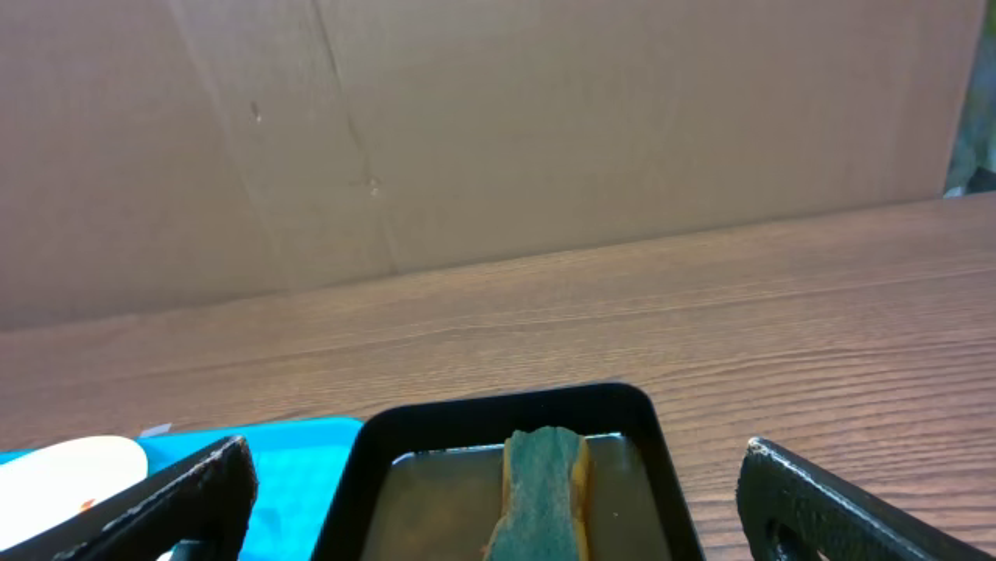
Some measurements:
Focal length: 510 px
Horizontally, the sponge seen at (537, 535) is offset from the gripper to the right.
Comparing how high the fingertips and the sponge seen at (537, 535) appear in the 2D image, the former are higher.
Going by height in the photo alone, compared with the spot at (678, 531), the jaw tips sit higher.
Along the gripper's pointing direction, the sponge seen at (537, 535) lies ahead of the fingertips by 10.4 centimeters.
